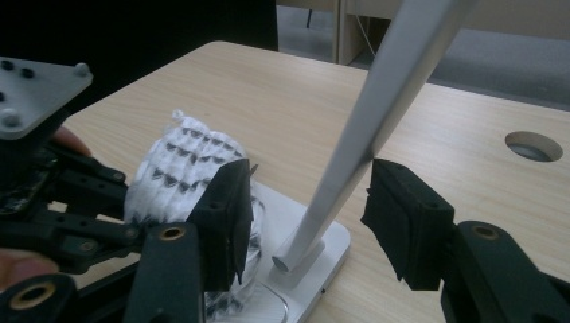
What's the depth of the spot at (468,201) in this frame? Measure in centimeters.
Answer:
~26.1 cm.
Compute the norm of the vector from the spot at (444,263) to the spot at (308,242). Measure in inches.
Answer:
~3.7 in.
